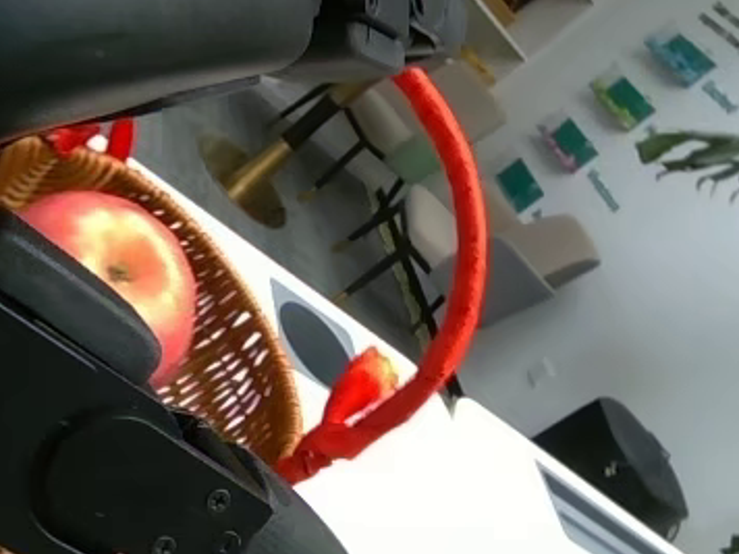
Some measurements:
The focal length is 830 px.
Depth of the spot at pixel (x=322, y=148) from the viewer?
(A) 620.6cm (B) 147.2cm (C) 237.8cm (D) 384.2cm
D
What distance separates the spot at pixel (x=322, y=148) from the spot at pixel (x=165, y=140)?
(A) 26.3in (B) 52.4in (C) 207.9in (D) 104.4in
B
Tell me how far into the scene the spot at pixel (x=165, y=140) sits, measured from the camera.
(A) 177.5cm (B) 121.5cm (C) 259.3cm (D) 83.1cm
C
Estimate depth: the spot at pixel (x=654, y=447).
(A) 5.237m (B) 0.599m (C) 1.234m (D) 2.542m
D
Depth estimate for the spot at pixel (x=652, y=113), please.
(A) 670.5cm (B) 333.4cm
B
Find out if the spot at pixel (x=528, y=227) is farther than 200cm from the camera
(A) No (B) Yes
B
